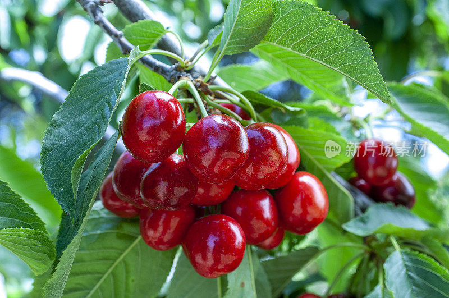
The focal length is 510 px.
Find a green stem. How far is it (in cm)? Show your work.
Pixel: (239, 96)
Edge pixels: (211, 85), (256, 115)
Span in the image = √((256 − 211)² + (115 − 85)²) = 54 px
Real span ≈ 2.3 cm
Depth = focal length × real span ÷ span in the image = 510 × 2.3 ÷ 54 = 21.7 cm
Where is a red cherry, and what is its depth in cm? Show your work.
Pixel: (153, 126)
Edge pixels: (145, 161), (161, 91)
Span in the image = √((161 − 145)² + (161 − 91)²) = 72 px
Real span ≈ 2.4 cm
Depth = focal length × real span ÷ span in the image = 510 × 2.4 ÷ 72 = 17.0 cm
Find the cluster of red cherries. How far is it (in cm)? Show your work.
Pixel: (209, 183)
Edge pixels: (120, 156), (324, 219)
Span in the image = √((324 − 120)² + (219 − 156)²) = 214 px
Real span ≈ 7.9 cm
Depth = focal length × real span ÷ span in the image = 510 × 7.9 ÷ 214 = 18.8 cm
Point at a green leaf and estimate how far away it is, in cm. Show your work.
Pixel: (81, 128)
Edge pixels: (52, 192), (136, 49)
Span in the image = √((136 − 52)² + (192 − 49)²) = 166 px
Real span ≈ 5.7 cm
Depth = focal length × real span ÷ span in the image = 510 × 5.7 ÷ 166 = 17.5 cm
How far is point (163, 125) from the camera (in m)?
0.174
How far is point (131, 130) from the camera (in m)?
0.175
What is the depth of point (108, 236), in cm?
23.2
